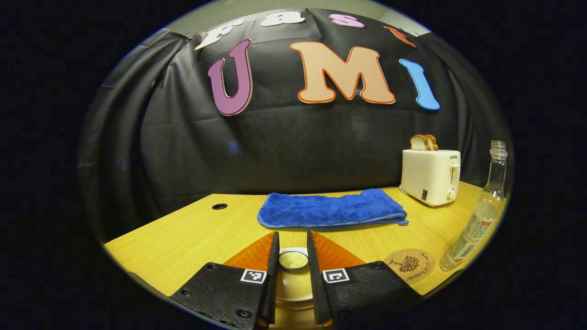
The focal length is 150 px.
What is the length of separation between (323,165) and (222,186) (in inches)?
15.88

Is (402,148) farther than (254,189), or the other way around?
(254,189)

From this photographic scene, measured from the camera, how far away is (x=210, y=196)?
20.62 inches

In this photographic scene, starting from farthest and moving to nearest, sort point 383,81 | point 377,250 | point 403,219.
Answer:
1. point 383,81
2. point 403,219
3. point 377,250

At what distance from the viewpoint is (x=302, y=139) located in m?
0.443

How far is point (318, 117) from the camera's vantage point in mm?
417

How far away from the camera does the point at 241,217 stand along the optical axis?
0.337 metres

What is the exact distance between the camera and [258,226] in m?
0.290

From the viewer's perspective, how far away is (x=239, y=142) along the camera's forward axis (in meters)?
0.487

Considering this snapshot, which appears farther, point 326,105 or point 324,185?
point 324,185

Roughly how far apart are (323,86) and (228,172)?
0.472m

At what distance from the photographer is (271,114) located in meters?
0.434

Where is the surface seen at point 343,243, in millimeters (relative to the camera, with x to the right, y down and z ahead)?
(85, 150, 207)

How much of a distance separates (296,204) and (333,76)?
1.414ft

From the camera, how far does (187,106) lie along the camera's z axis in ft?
1.532

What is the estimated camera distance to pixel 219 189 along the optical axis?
21.44 inches

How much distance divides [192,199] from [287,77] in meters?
0.663

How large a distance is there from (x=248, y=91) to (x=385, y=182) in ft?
1.789

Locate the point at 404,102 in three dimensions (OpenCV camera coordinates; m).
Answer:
(0.387, -0.251, 0.360)

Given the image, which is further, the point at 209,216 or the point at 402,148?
the point at 402,148

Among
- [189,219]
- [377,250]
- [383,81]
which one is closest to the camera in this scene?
[377,250]

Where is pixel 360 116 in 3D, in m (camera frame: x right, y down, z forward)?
(0.205, -0.169, 0.398)

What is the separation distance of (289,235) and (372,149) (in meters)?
0.372
